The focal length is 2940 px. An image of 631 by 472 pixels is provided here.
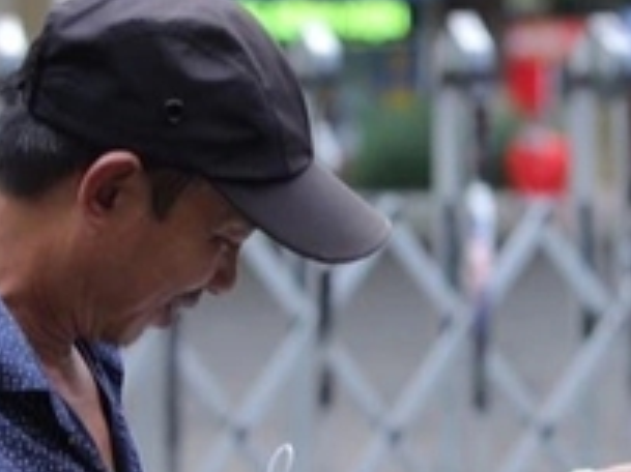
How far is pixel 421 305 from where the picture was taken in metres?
16.6

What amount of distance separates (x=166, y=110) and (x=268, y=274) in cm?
499

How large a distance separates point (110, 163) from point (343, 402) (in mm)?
6322

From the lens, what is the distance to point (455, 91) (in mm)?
6919

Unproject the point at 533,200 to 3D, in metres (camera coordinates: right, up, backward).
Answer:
(0.55, 0.09, -7.41)

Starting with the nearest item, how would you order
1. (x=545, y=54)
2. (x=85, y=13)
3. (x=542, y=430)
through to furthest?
(x=85, y=13)
(x=542, y=430)
(x=545, y=54)

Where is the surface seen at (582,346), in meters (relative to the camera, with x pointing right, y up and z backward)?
(0.67, -0.28, -7.32)

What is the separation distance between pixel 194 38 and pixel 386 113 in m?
26.1

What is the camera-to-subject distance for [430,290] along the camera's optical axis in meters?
7.22

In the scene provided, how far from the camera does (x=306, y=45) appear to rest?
273 inches

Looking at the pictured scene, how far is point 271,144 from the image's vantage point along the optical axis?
94.8 inches

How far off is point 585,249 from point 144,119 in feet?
16.7

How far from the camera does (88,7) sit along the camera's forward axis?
2.40 metres

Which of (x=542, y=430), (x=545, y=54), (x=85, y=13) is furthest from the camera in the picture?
(x=545, y=54)

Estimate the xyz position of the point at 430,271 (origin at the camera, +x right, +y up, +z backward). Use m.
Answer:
(0.28, -0.09, -7.26)

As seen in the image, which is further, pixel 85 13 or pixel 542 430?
pixel 542 430

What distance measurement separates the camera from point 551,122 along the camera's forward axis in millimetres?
25845

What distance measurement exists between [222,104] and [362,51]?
40.2 metres

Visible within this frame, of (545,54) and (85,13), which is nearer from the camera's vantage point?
(85,13)

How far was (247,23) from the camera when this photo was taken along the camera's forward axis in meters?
2.44

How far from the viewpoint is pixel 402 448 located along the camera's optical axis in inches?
288

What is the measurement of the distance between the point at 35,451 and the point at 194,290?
201 millimetres
